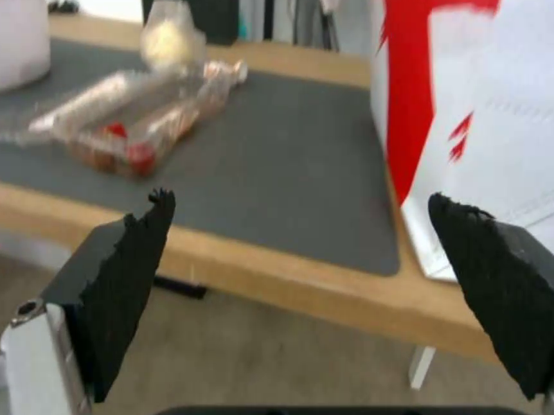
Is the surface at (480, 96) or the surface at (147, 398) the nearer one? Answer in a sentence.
Of the surface at (480, 96) and the surface at (147, 398), the shallower in depth is the surface at (480, 96).
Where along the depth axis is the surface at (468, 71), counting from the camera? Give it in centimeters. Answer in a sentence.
Relative to the camera, the surface at (468, 71) sits at a depth of 18.5 centimetres.
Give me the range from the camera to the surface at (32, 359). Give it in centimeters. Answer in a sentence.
The distance between the lens and the surface at (32, 359) is 6.2 centimetres.
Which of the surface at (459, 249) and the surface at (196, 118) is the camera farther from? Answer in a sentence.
Of the surface at (459, 249) and the surface at (196, 118), the more remote from the camera is the surface at (196, 118).
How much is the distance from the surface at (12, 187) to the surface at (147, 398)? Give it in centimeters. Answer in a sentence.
The actual distance between the surface at (12, 187) and the surface at (147, 398) is close to 82.5 centimetres.
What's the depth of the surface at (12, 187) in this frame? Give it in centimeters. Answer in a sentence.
The distance between the lens and the surface at (12, 187) is 27.2 centimetres.
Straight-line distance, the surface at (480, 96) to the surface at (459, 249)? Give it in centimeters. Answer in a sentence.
The surface at (480, 96) and the surface at (459, 249) are 11.5 centimetres apart.
